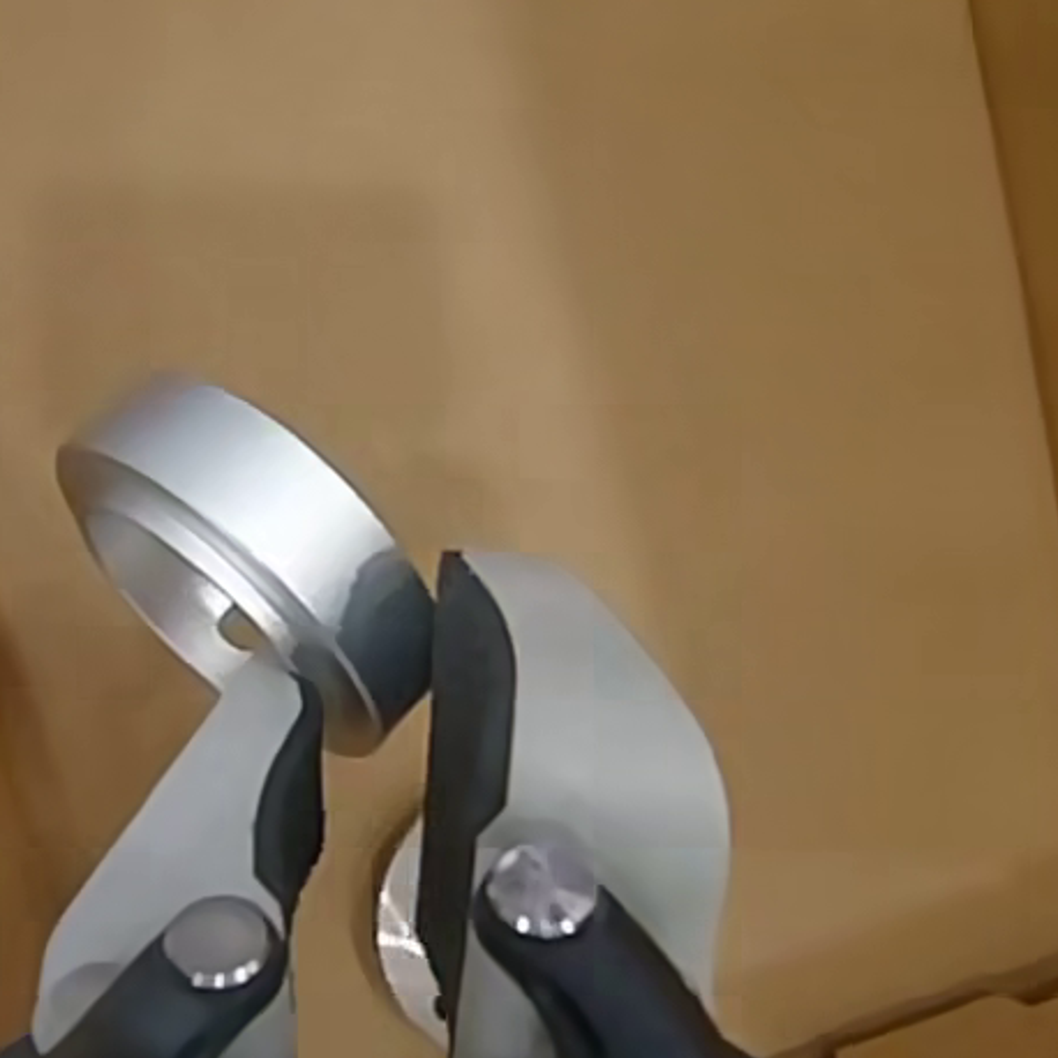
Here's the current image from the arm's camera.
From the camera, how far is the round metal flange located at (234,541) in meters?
0.109

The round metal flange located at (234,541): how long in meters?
0.044

